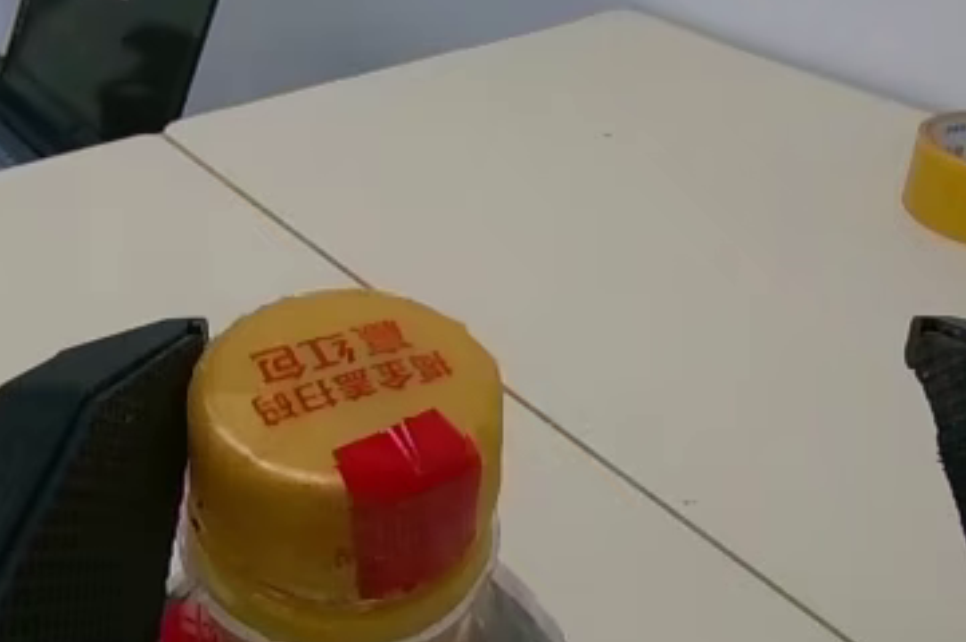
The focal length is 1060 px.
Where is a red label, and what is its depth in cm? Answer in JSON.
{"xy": [408, 477], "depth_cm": 8.2}
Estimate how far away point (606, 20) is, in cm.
79.7
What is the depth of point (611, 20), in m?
0.796
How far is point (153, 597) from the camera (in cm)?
7.8
